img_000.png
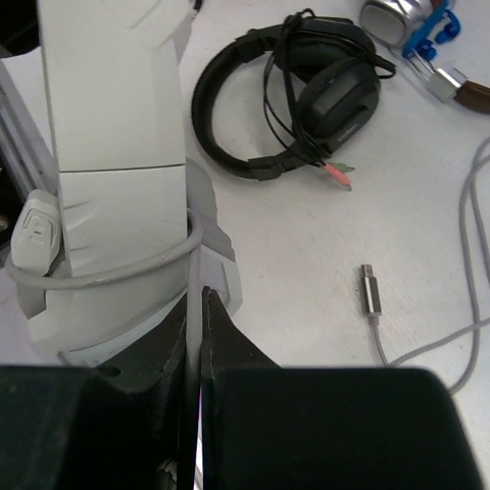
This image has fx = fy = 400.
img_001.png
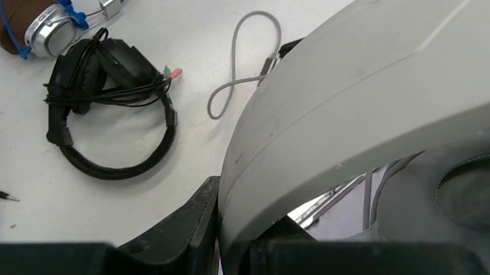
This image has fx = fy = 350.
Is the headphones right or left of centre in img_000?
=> Right
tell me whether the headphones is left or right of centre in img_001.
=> Left
